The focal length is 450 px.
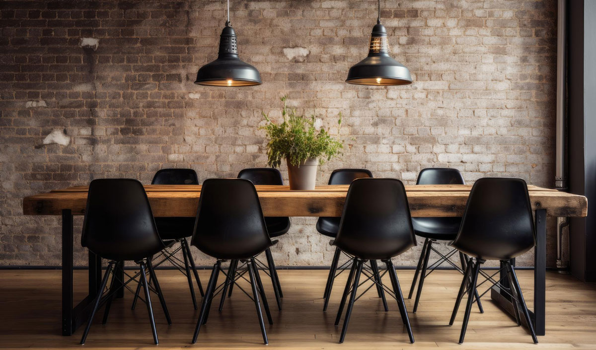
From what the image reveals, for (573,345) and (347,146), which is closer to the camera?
(573,345)

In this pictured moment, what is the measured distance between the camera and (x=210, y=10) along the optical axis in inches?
177

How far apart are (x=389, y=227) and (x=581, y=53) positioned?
2838mm

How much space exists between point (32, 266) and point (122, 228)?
2.49m

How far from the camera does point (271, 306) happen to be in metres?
3.36

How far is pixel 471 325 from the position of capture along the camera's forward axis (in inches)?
117

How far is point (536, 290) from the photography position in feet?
9.22

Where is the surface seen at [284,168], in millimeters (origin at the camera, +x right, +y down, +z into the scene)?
(-139, -66, 4598)

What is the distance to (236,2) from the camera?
4488 mm

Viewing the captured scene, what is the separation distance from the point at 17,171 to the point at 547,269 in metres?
5.34

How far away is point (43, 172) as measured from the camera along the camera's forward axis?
451 centimetres

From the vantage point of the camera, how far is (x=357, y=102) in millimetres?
4523

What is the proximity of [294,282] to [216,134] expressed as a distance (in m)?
1.66

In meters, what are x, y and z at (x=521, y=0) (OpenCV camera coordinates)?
(2.21, -1.72, 4.45)

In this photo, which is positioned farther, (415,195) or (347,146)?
(347,146)

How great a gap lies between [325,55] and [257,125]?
3.20 feet

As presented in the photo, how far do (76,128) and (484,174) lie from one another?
13.5 ft

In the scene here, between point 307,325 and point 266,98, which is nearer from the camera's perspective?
point 307,325

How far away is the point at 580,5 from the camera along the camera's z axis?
4082 millimetres

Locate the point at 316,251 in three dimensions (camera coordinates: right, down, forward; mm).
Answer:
(188, 773, 4559)

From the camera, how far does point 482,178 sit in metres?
2.65
